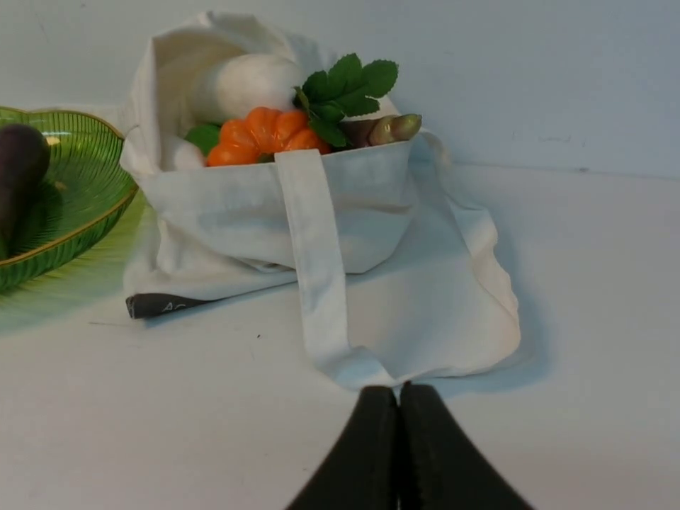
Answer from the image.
**Question:** what is distance of the spot at (154, 243) to the camera
No need to be exact.
**Answer:** 16 inches

**Question:** How distant is the spot at (185, 404) from the spot at (196, 189)? No need to be exact.
**Answer:** 5 inches

**Question:** Measure the spot at (154, 243) to the spot at (659, 30), straight line. No need to be exact.
**Answer:** 16 inches

**Question:** For this image, determine the depth of the spot at (659, 30). No need to be exact.
**Answer:** 19 inches

